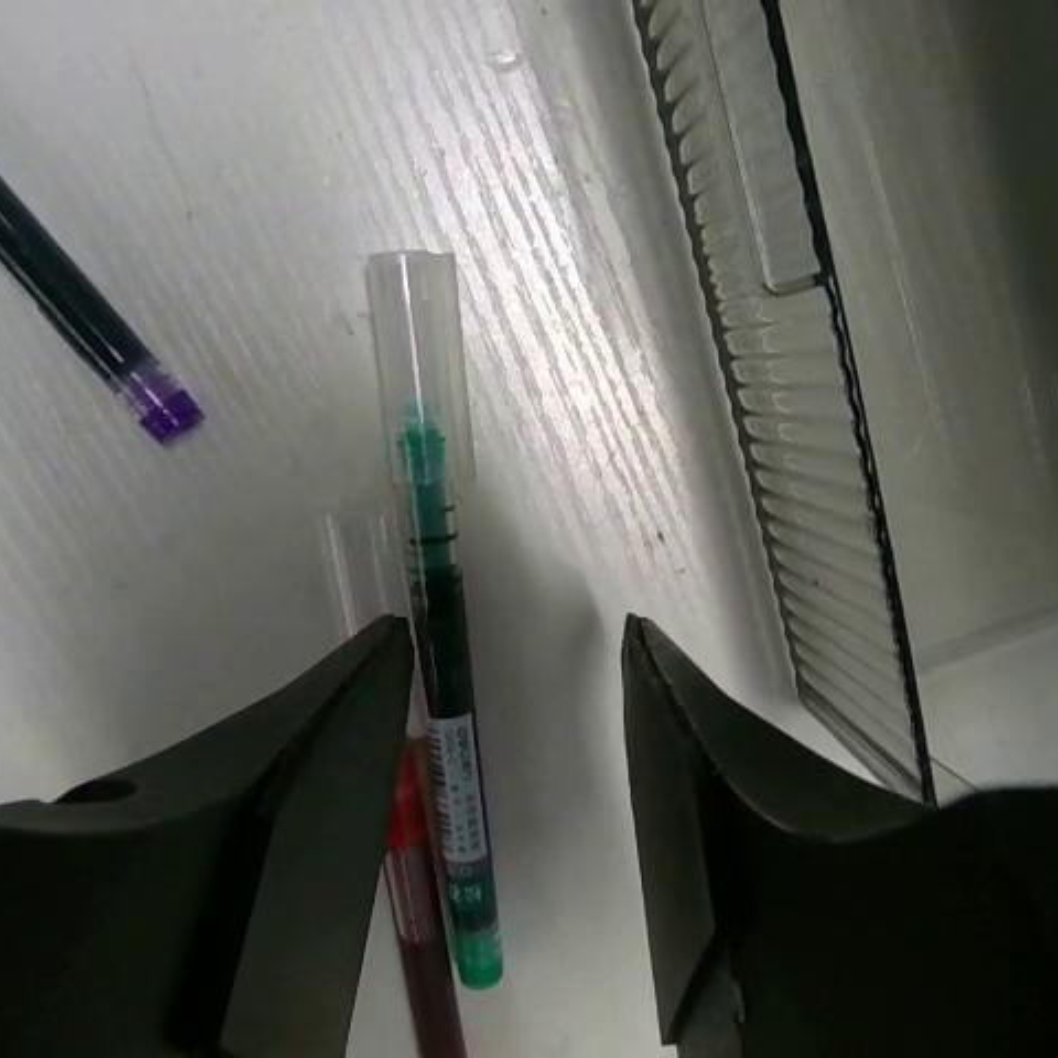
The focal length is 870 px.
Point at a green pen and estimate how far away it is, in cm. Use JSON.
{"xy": [411, 285], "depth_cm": 15.1}
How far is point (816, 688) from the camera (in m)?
0.169
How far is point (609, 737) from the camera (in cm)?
17.5
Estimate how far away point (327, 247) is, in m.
0.151
